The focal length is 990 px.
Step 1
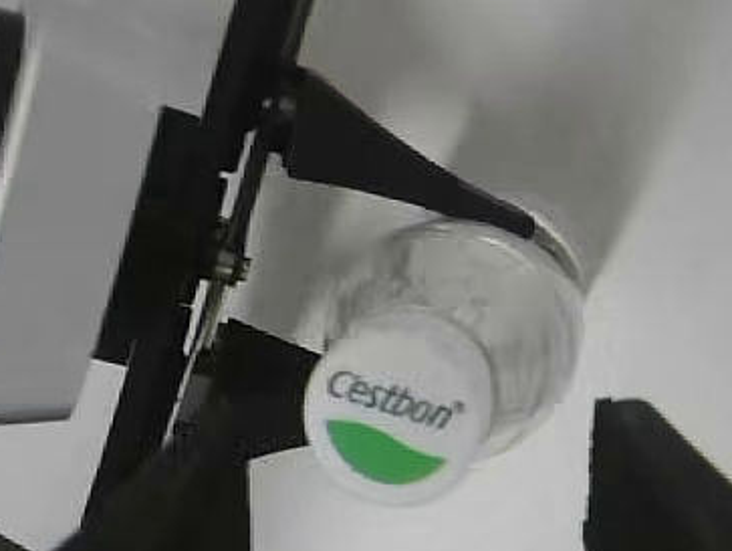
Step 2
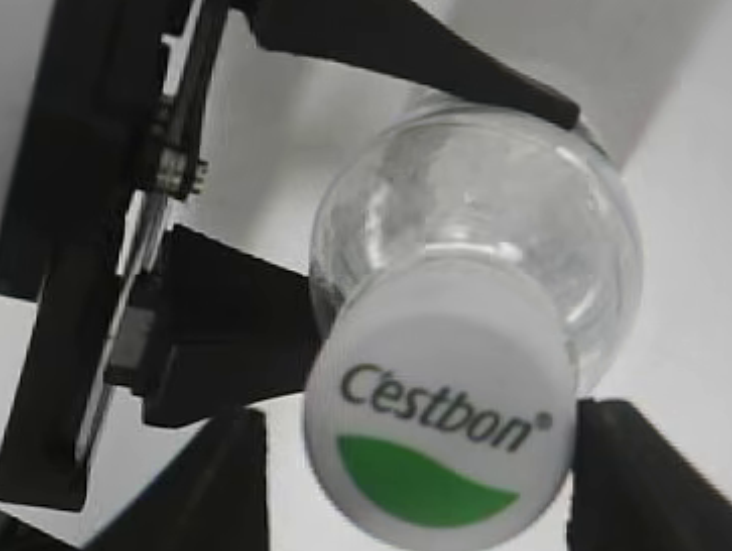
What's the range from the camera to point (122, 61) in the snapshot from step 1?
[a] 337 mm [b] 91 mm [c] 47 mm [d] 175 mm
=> d
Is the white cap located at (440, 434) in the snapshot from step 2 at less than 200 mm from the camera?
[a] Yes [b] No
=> a
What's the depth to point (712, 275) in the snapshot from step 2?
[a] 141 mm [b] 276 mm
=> b
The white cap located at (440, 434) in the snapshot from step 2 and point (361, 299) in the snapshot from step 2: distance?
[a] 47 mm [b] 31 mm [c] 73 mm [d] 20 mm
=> d
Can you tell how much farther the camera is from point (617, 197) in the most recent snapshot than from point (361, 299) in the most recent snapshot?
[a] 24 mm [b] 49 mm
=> b
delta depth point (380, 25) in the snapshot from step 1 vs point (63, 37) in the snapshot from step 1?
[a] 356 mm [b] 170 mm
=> b
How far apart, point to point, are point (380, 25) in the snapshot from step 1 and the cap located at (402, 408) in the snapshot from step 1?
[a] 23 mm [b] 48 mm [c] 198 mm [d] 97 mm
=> c
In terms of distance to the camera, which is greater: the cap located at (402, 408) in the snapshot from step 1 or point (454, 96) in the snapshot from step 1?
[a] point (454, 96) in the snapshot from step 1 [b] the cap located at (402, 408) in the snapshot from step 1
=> a
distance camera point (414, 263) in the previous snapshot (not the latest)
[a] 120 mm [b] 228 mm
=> b
